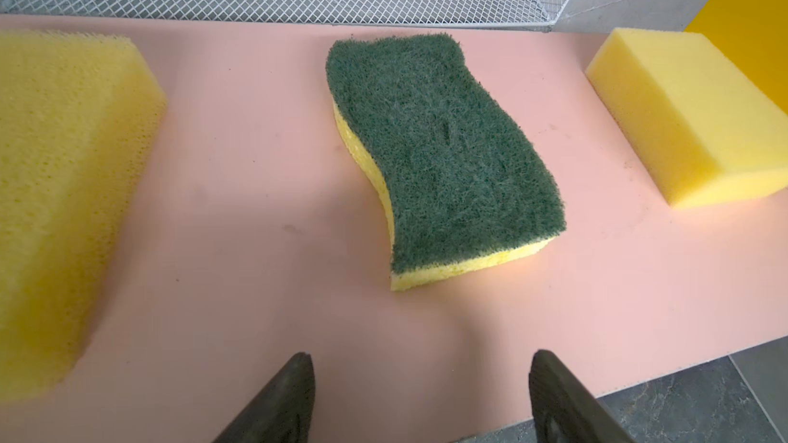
With the gripper as reference, the yellow sponge seen at column 63, row 98 sits to the left.
Moving straight along its axis, the tool tip reaches the level of the yellow sponge seen at column 63, row 98 after 0.047 m.
